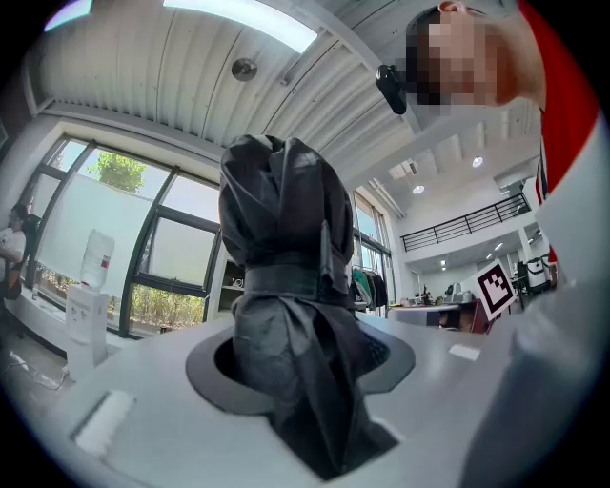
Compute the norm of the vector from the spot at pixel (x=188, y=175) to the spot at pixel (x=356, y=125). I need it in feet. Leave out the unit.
7.9
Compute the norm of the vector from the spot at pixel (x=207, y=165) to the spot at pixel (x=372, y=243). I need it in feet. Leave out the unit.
16.2
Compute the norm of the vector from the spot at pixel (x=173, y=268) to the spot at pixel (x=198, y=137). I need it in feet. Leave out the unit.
5.7
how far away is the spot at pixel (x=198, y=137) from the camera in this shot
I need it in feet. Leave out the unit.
4.6
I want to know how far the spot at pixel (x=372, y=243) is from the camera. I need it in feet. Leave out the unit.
15.5
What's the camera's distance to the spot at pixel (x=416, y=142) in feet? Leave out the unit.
4.1
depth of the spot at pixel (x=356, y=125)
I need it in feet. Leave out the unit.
4.8
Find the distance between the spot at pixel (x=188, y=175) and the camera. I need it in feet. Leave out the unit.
5.4
